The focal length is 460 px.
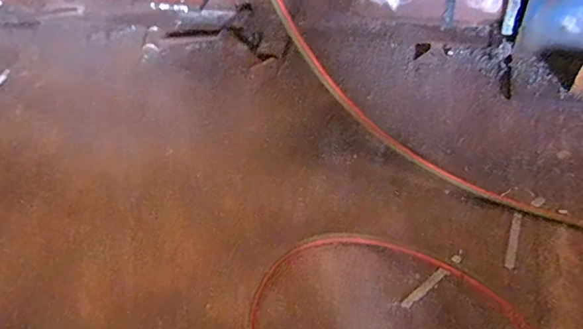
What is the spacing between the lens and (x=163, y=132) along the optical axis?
5.172 ft

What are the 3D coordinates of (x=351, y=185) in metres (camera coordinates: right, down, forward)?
(0.176, 0.061, 1.360)

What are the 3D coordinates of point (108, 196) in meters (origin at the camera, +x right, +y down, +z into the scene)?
(-0.555, 0.098, 1.406)

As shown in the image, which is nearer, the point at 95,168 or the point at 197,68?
the point at 95,168

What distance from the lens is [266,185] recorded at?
4.691ft

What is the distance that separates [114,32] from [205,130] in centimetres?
66.7

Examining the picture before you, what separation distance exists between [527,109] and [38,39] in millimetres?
1948

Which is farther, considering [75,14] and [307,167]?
[75,14]

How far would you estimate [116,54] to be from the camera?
5.896ft

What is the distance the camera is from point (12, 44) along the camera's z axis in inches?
78.79

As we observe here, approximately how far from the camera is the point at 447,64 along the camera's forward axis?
1572mm

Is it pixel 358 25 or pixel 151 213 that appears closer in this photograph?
pixel 151 213

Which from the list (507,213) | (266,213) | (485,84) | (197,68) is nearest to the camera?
(507,213)

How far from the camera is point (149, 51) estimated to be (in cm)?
178.7

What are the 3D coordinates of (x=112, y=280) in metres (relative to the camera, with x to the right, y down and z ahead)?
(-0.469, 0.303, 1.210)

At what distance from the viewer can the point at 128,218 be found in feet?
4.482

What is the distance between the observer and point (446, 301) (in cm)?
109.2

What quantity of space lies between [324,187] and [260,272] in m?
0.318

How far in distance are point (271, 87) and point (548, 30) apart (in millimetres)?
881

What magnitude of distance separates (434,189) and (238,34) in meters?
1.009

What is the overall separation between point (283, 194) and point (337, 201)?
167 mm

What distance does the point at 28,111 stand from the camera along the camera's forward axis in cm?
161.0

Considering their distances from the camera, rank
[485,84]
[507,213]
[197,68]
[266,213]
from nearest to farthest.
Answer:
[507,213], [266,213], [485,84], [197,68]
